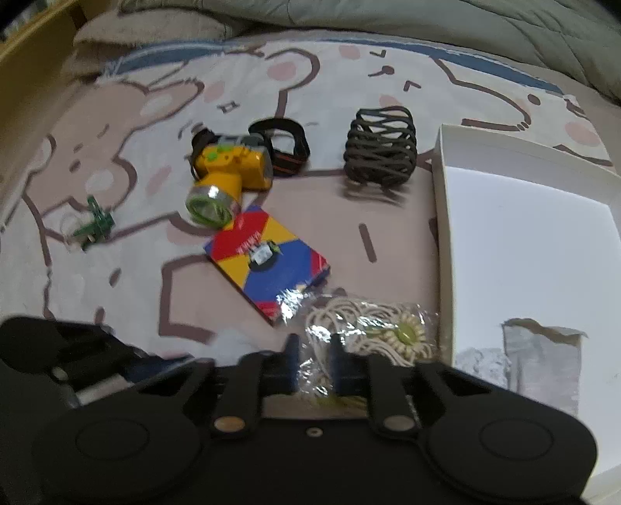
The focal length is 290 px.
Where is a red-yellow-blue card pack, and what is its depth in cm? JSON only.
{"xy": [266, 260], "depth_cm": 21.7}
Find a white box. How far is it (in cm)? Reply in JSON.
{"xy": [529, 218], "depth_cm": 22.5}
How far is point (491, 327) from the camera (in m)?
0.19
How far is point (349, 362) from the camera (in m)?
0.10
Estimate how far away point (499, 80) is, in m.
0.32
